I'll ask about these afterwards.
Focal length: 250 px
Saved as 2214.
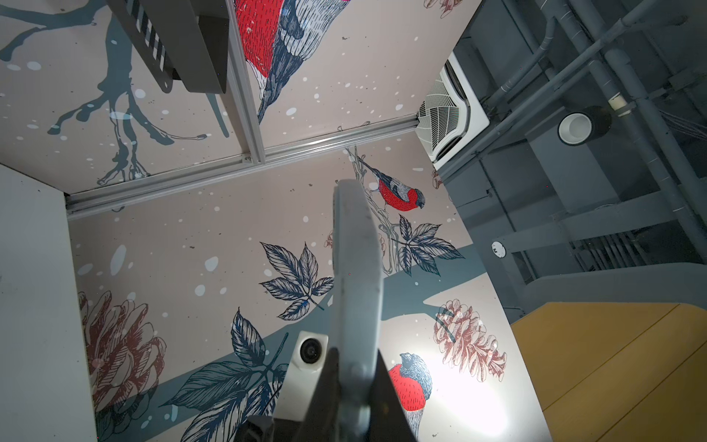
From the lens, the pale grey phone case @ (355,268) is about 70 mm away.
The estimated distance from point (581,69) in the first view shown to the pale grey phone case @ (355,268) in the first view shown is 2017 mm.
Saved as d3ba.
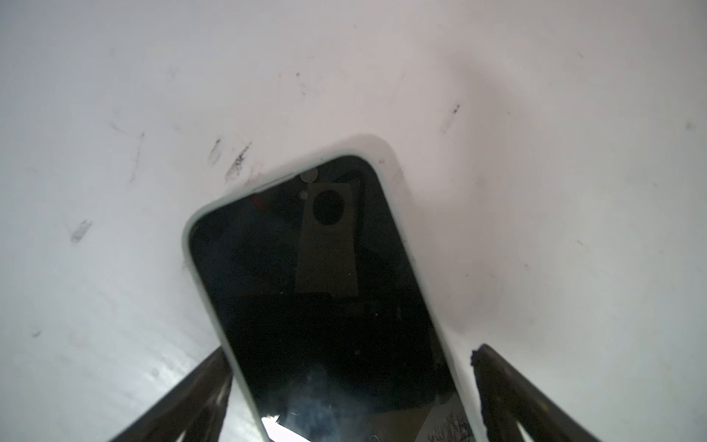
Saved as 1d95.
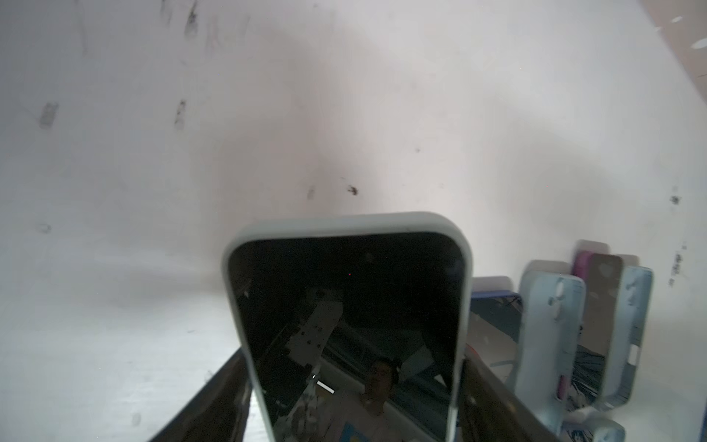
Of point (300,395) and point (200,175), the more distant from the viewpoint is point (200,175).
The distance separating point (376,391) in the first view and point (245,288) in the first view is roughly 614 mm.
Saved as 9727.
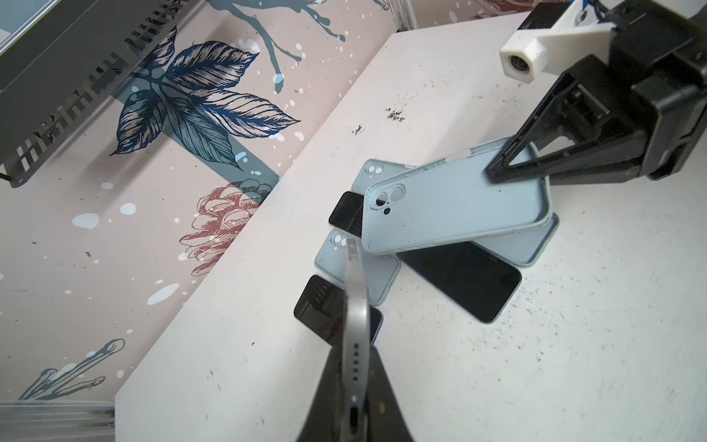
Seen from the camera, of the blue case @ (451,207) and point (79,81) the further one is point (79,81).
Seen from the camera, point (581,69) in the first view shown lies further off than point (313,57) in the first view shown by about 899 mm.
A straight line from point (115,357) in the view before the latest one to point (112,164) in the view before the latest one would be 72 mm long.
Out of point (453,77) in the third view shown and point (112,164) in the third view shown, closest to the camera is point (112,164) in the third view shown.
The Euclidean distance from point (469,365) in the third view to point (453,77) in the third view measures 154 mm.
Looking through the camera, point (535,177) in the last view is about 176 mm away.
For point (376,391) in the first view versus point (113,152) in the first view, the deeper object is point (113,152) in the first view.
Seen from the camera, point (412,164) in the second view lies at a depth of 97 mm.
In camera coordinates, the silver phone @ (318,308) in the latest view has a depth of 388 mm.
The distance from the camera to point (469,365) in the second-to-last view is 74 mm.
